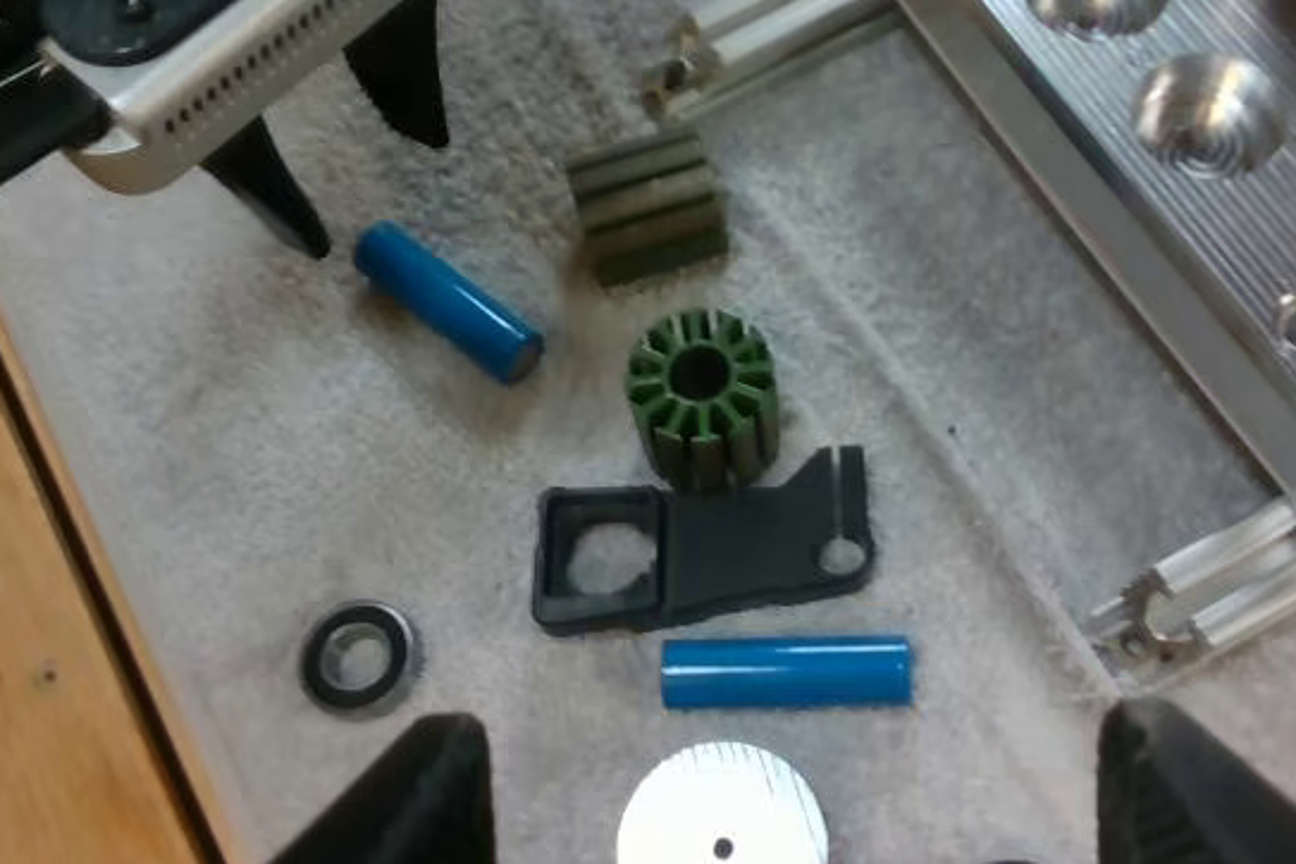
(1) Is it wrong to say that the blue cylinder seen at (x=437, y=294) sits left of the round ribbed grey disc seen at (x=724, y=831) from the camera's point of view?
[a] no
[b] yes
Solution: [a]
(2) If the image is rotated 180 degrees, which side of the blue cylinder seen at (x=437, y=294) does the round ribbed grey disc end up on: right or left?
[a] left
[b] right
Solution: [a]
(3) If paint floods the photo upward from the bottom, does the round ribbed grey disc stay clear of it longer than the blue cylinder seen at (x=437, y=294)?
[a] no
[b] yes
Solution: [a]
